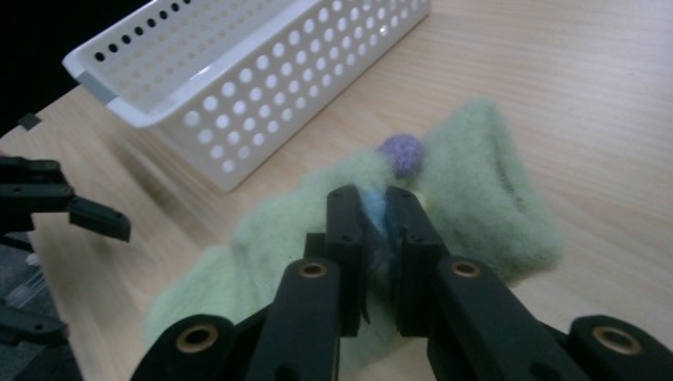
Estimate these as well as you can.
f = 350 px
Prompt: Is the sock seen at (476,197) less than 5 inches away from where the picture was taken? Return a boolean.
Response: True

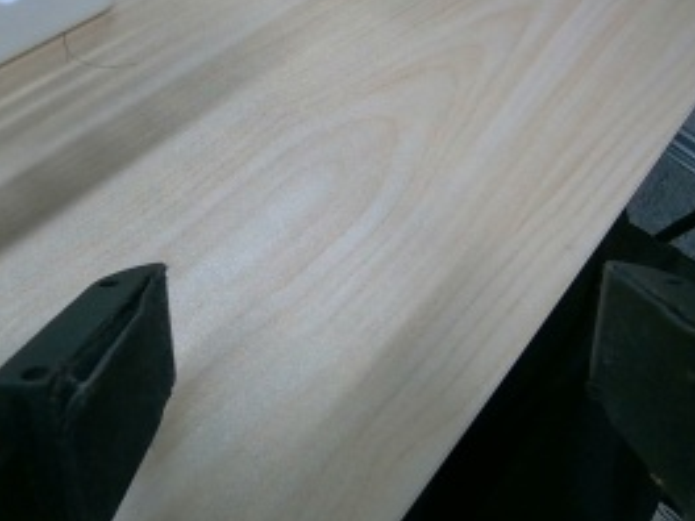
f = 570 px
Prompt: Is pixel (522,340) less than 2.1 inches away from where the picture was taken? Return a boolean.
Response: False

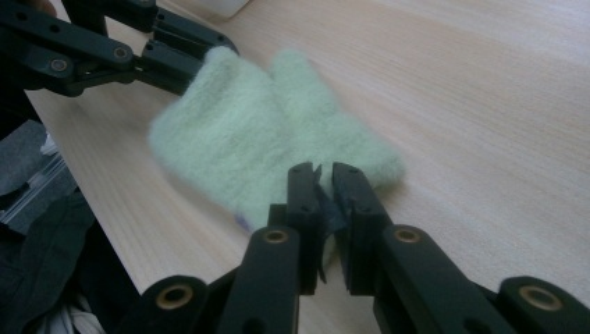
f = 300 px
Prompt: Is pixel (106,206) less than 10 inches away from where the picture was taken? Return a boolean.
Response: True

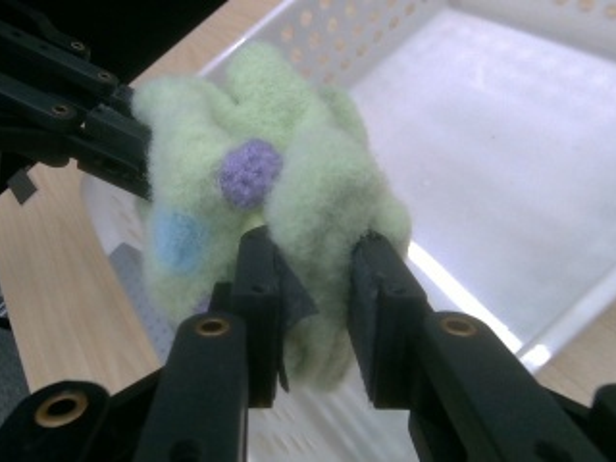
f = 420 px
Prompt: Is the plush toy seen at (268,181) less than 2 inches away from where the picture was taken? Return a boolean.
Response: False

